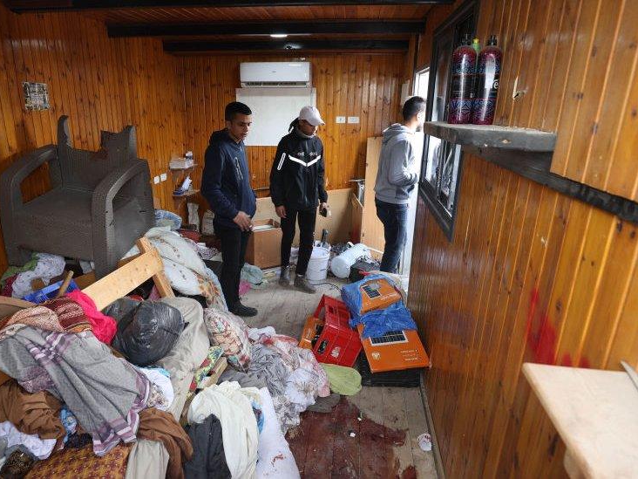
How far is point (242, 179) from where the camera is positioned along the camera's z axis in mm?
3269

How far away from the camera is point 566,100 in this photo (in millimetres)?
1065

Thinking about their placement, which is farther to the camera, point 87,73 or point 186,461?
point 87,73

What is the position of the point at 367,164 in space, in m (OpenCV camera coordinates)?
(0.58, -0.91, 5.09)

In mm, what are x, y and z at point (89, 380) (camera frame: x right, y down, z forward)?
(-843, 517, 1482)

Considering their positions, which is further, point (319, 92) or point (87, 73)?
point (319, 92)

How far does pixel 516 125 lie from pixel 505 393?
2.81 feet

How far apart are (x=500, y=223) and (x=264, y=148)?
4.60 metres

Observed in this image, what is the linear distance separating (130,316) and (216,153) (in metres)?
1.52

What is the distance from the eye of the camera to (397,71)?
5.44 metres

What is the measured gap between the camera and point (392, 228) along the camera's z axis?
144 inches

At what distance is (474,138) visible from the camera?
3.56 feet

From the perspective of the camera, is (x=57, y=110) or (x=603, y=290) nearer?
(x=603, y=290)

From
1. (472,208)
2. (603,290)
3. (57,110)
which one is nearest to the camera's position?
(603,290)

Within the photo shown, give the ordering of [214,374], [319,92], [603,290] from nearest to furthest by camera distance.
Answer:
1. [603,290]
2. [214,374]
3. [319,92]

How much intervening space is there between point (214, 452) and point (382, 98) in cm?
486

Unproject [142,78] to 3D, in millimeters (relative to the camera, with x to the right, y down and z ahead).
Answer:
(-1978, -1803, 4551)

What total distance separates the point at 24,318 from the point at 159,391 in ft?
1.93

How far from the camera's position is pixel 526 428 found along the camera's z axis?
1.17 metres

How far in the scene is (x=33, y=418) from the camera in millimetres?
1387

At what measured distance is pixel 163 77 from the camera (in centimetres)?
509

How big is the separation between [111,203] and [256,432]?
1.52 metres

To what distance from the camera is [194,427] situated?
1779mm
